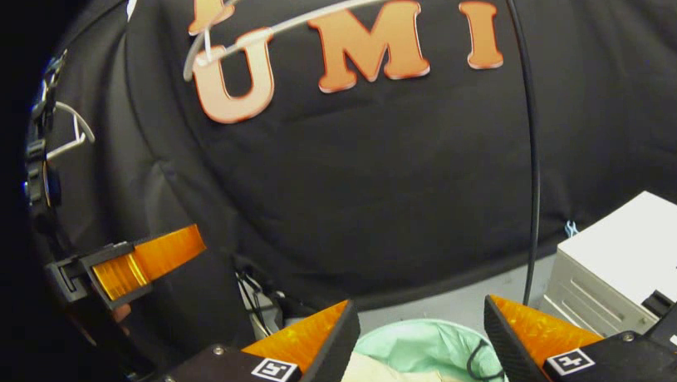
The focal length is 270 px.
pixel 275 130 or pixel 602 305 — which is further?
pixel 275 130

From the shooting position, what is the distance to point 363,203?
94.9 centimetres

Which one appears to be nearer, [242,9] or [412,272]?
[242,9]

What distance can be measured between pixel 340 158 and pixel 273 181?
0.25 meters

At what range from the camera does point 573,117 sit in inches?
31.24

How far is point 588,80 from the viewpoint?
719mm

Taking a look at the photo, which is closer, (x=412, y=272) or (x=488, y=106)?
(x=488, y=106)

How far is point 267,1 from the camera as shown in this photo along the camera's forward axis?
0.66 m

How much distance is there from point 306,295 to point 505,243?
94.5cm

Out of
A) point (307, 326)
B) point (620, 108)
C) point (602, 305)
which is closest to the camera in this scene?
point (307, 326)

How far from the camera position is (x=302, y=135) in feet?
2.82

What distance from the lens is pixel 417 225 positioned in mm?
978

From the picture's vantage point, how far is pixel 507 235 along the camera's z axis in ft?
3.28

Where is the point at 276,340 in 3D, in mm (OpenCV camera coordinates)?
(-33, 74, 99)

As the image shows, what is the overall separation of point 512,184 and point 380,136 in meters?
0.59

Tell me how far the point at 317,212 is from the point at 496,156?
28.17 inches

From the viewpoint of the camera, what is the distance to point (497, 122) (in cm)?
82.0

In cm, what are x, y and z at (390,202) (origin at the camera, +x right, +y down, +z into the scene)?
(18.5, 4.8, 94.6)

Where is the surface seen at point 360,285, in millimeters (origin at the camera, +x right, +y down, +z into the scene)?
(74, 464, 1088)

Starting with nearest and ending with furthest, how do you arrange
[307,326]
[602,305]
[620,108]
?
[307,326], [602,305], [620,108]

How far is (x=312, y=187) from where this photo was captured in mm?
929

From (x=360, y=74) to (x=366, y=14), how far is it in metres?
0.24

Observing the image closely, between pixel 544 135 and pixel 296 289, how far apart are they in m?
1.30
